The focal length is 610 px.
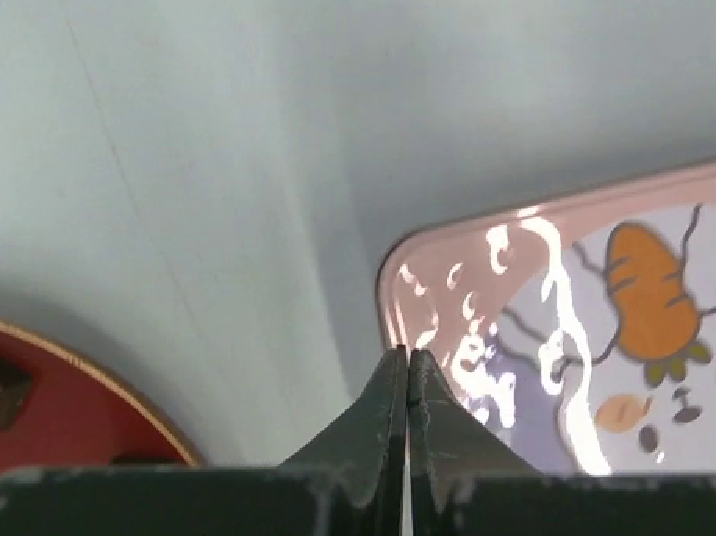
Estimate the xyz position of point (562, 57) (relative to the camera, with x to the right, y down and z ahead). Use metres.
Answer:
(0.085, -0.088, 0.250)

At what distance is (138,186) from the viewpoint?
261 mm

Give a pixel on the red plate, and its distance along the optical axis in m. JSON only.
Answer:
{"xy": [52, 433], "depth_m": 0.265}

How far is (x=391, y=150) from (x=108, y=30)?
0.123 m

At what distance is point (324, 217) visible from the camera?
10.16 inches

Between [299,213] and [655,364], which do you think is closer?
[655,364]

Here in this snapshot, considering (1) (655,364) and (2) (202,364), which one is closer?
(1) (655,364)

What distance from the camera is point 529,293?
0.632 ft

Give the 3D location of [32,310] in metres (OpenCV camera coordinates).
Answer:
(-0.135, 0.018, 0.266)

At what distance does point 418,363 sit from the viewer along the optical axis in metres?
0.130

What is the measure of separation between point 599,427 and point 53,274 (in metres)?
0.223

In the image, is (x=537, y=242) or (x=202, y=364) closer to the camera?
(x=537, y=242)

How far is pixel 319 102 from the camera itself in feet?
0.838

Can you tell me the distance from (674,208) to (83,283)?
0.230m

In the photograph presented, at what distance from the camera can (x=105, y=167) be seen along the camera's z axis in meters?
0.261

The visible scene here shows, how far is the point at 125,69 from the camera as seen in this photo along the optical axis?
0.258m

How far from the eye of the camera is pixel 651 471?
0.663 ft

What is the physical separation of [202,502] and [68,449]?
265mm
